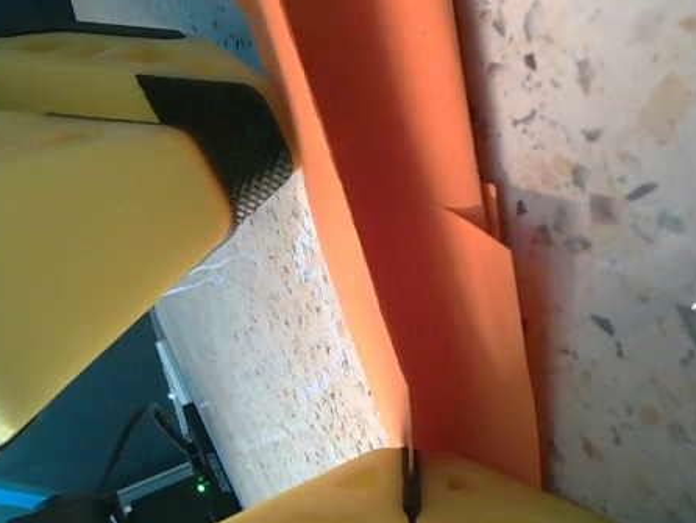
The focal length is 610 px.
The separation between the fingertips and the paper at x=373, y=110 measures 2.2 inches.
